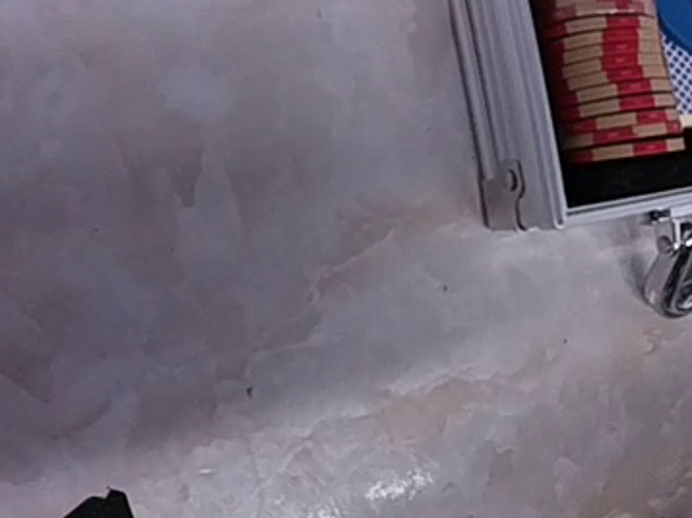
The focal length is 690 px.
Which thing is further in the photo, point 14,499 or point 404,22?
point 404,22

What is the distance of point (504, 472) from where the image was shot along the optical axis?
192 millimetres

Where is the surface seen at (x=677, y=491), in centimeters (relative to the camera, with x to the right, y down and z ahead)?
(11.8, 8.7, 21.9)

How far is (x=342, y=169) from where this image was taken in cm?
17.6

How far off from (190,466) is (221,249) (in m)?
0.05

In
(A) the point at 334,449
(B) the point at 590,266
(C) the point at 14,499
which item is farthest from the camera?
(B) the point at 590,266

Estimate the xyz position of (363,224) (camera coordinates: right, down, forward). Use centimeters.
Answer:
(0.5, -0.9, 17.8)

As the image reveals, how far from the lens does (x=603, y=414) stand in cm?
20.6

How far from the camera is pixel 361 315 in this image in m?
0.18

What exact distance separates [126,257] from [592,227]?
138 mm

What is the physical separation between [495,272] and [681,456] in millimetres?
107

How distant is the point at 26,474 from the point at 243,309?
2.66 inches

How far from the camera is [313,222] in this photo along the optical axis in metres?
0.17

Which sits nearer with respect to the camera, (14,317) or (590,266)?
(14,317)

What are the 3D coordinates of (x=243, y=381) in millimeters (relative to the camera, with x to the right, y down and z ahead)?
(-25, 30, 166)

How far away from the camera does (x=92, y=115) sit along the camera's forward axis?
0.15m

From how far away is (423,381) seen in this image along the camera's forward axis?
18.3 cm

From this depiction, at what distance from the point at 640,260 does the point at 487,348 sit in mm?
65

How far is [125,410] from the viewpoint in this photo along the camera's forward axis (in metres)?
0.16

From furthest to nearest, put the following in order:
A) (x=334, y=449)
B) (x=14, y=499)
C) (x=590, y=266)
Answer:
(x=590, y=266) → (x=334, y=449) → (x=14, y=499)

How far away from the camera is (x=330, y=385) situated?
17.4 centimetres

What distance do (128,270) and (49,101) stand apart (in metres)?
0.04

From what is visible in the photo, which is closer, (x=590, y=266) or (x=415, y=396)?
(x=415, y=396)
